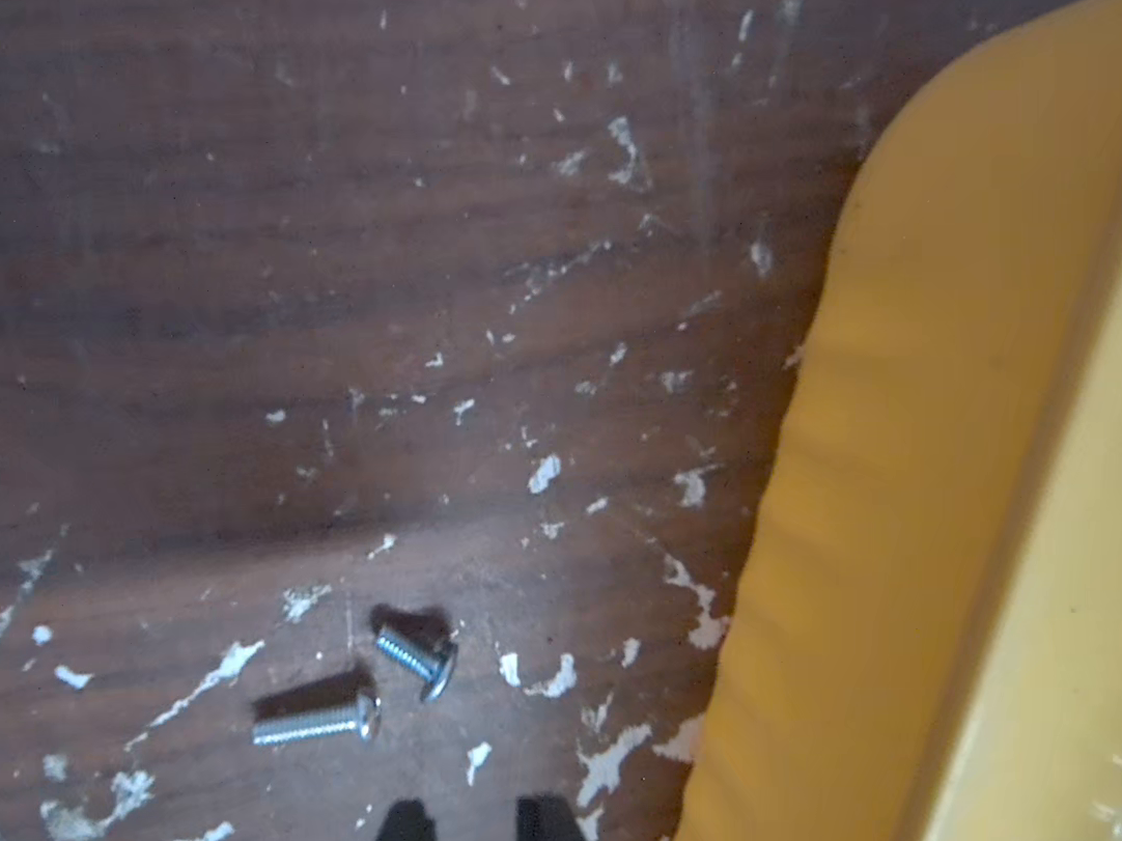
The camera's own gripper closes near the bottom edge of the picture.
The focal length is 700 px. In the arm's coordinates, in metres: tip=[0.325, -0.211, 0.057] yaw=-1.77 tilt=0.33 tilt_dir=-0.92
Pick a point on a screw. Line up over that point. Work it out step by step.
Screw: at (357, 717)
Where the gripper would land: (423, 685)
Gap right in the picture ≈ -0.012 m
Gap up in the picture ≈ -0.010 m
Picture right, in the arm's axes = (cos(yaw), sin(yaw)) = (cos(-1.77), sin(-1.77)) = (-0.198, -0.980)
Picture up, in the arm's axes = (-sin(yaw), cos(yaw)) = (0.980, -0.198)
Move = gap right · picture right + gap up · picture up = -0.012 · (-0.198, -0.980) + (-0.010) · (0.980, -0.198) = (-0.007, 0.014) m
Target = tip + move = (0.325, -0.211) + (-0.007, 0.014) = (0.318, -0.197) m
Distance to move = √((-0.007)² + 0.014²) = 0.016 m
Lined up before moving (within 0.02 m)? 0.016 < 0.02, so yes
